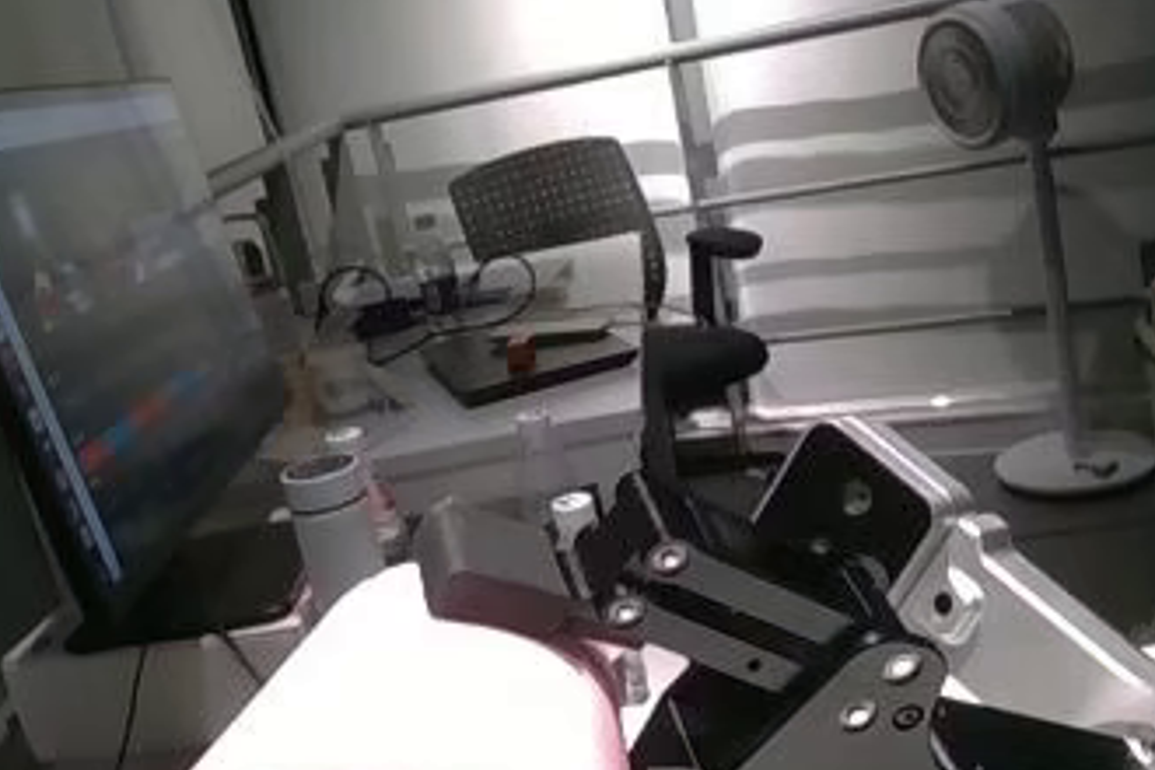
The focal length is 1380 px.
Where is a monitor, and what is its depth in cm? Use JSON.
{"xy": [68, 225], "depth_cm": 104.7}
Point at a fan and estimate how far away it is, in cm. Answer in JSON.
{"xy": [995, 57], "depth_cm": 247.4}
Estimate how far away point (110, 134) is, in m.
1.212
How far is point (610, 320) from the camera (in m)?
1.847
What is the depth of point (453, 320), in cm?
209.0
